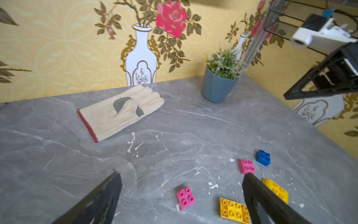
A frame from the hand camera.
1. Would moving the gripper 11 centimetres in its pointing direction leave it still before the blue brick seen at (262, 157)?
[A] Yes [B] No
A
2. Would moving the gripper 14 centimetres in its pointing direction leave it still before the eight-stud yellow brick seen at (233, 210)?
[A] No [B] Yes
A
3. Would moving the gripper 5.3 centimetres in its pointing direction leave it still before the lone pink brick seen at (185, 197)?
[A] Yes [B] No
A
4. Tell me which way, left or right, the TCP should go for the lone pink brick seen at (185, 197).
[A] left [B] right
B
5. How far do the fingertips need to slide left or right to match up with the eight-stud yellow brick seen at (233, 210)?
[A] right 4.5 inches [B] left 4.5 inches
A
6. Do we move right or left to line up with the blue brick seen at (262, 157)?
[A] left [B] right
B
